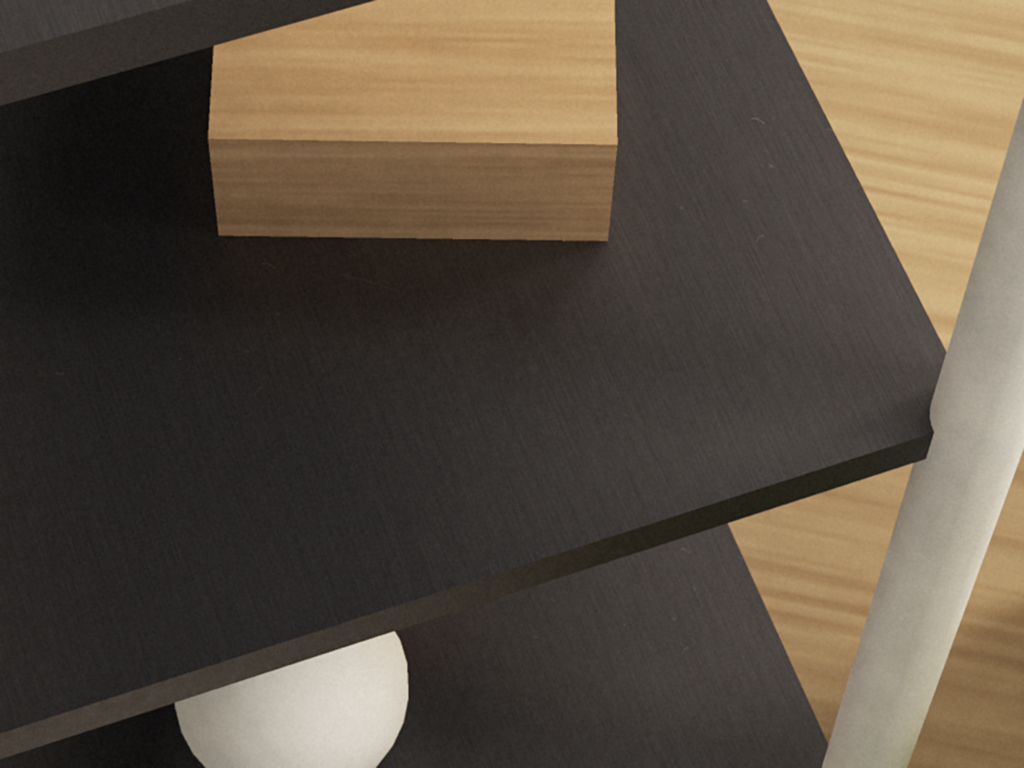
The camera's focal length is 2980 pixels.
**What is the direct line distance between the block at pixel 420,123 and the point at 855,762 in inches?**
8.7 inches

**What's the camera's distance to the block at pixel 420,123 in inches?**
22.5 inches

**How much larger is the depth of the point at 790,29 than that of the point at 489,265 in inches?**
11.4 inches

